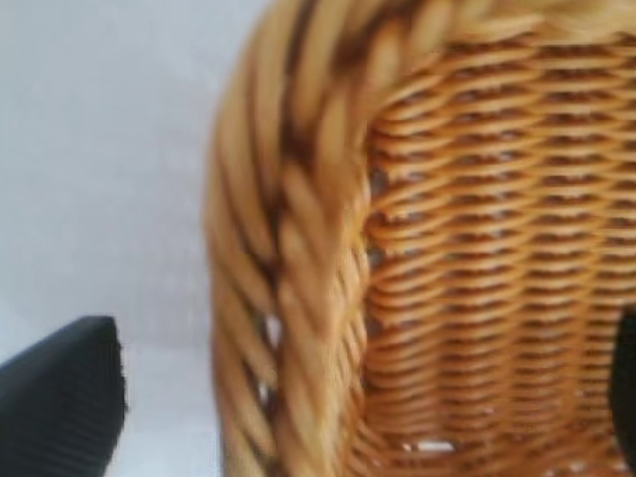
Q1. distance from camera to the point at (400, 347) (centimetres)? No need to be exact.
A1. Approx. 20 cm.

Q2. From this vantage point, how far off is the point at (109, 222) (centimetres)? No need to be exact.
A2. Approx. 19 cm.

Q3. Camera-to-point at (540, 177) range (centimetres)? No need to be exact.
A3. Approx. 19 cm.

Q4. Estimate the camera's range to the point at (561, 243). (in centimetres) No need to be exact.
A4. Approx. 20 cm.

Q5. Does the gap between the lens and the point at (102, 193) exceed 40 cm?
A5. No.

Q6. What's the distance to the point at (18, 165) from the camera position (centimetres)? No need to be exact.
A6. Approx. 18 cm.

Q7. How far is it from the point at (540, 177) over to the point at (18, 165) (centimetres)? No need to be exact.
A7. Approx. 13 cm.

